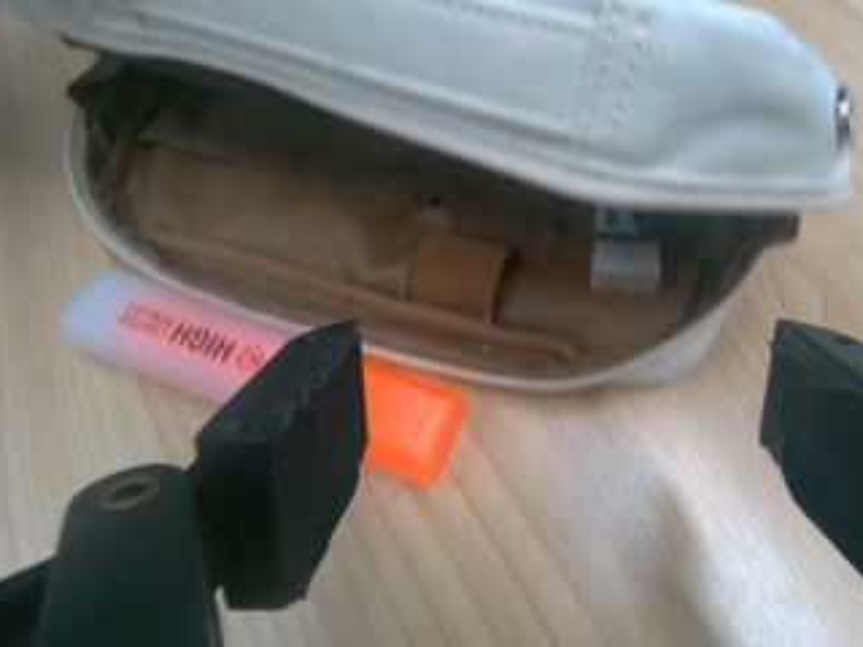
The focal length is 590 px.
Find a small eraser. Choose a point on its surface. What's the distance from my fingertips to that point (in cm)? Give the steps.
Where the fingertips would meet: at (560, 357), depth ≈ 11.2 cm
Small eraser: at (624, 257), depth ≈ 15.2 cm
Ahead = object depth - fingertip depth = 15.2 - 11.2 = 4.0 cm
Right of the fingertips ≈ 2.0 cm
Down from the fingertips ≈ -2.3 cm
Straight-line distance = sqrt(ahead^2 + right^2 + down^2) = sqrt(4.0^2 + 2.0^2 + (-2.3)^2) = 5.0 cm
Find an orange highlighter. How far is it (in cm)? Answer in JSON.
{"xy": [176, 338], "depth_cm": 15.8}
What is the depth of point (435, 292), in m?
0.16
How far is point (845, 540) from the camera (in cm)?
7.9
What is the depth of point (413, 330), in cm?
16.1
